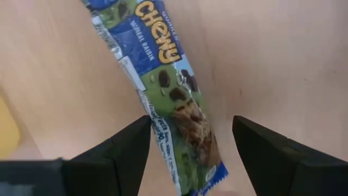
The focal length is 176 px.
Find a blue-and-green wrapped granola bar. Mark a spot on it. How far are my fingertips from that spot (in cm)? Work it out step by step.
Where the fingertips would meet: at (190, 126), depth ≈ 10.9 cm
Blue-and-green wrapped granola bar: at (162, 81), depth ≈ 8.8 cm
Forward = object depth - fingertip depth = 8.8 - 10.9 = -2.1 cm
Right of the fingertips ≈ -1.6 cm
Down from the fingertips ≈ -2.6 cm
Straight-line distance = √(forward² + right² + down²) = √((-2.1)² + (-1.6)² + (-2.6)²) = 3.7 cm
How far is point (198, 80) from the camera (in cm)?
11.3
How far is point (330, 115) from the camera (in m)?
0.112
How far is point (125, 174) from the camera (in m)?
0.071
